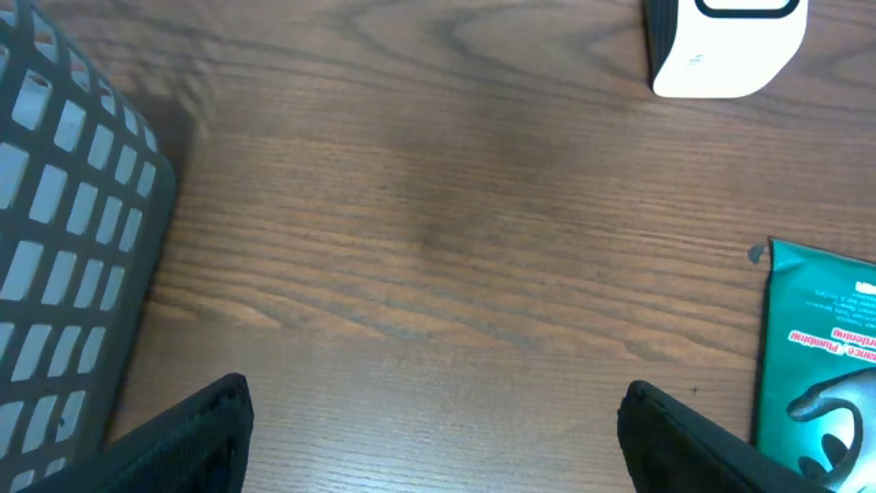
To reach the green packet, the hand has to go right.
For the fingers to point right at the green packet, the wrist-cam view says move down.
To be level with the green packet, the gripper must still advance 14.3cm.
